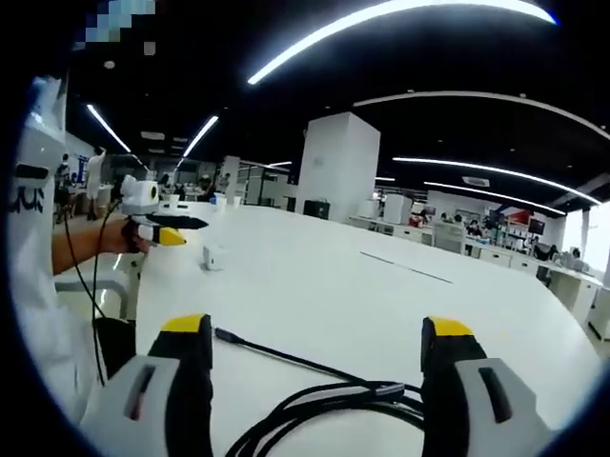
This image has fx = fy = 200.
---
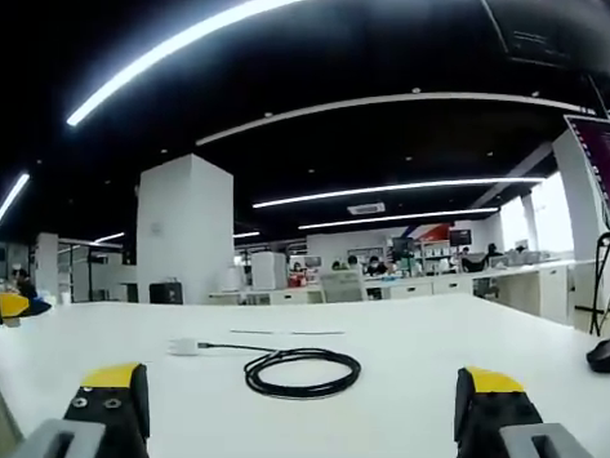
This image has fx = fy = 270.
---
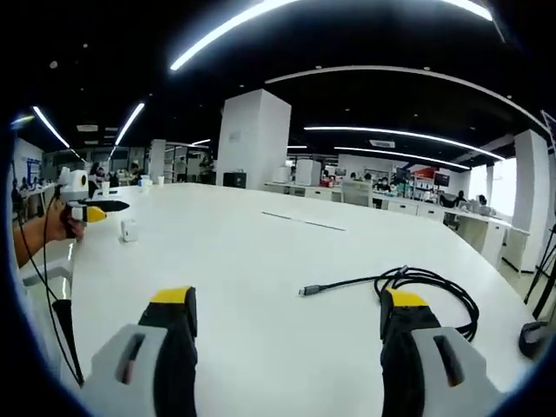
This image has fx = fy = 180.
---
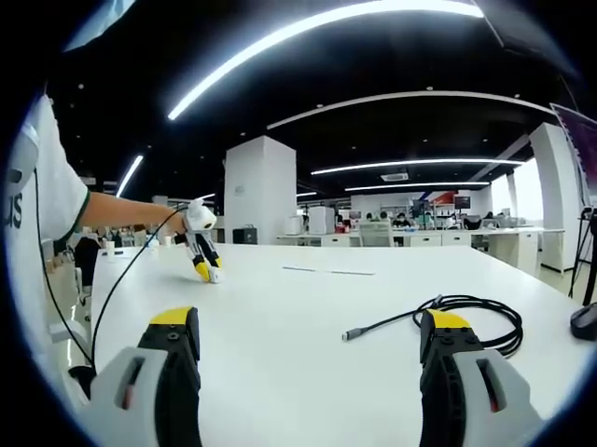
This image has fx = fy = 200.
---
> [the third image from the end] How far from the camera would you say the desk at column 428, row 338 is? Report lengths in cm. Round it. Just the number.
44
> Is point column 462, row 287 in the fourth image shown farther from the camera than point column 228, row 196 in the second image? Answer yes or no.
No.
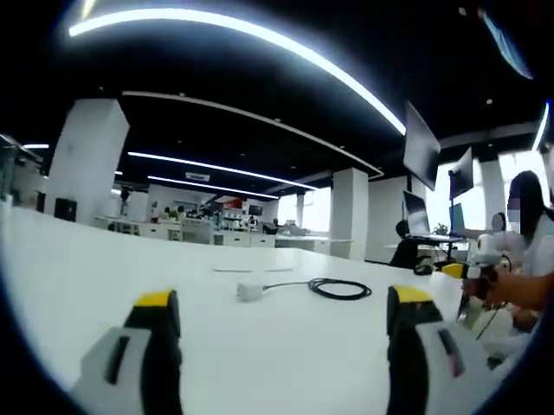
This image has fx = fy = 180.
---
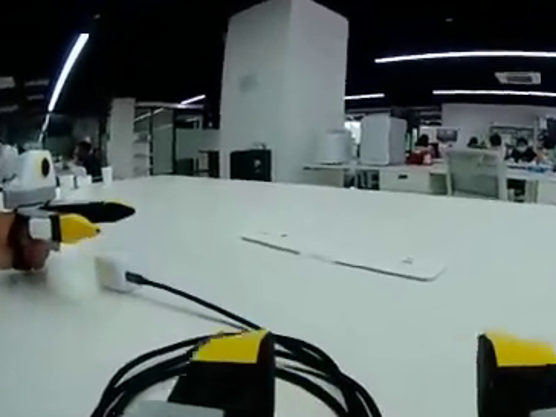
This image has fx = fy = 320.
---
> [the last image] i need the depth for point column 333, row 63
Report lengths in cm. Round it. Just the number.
346
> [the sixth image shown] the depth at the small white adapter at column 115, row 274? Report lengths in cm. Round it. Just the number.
31
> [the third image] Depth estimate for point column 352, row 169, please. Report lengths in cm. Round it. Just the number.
559
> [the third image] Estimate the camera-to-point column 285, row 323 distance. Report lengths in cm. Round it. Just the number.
15
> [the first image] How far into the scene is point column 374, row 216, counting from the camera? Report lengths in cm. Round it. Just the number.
301
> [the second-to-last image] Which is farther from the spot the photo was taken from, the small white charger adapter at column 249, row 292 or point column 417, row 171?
point column 417, row 171
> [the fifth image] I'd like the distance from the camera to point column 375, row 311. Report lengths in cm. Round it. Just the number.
29
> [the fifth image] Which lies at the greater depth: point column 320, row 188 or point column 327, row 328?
point column 320, row 188
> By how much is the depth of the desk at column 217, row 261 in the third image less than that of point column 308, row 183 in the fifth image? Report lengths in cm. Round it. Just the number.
585
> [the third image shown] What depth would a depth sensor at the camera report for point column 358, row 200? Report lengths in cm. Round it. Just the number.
204
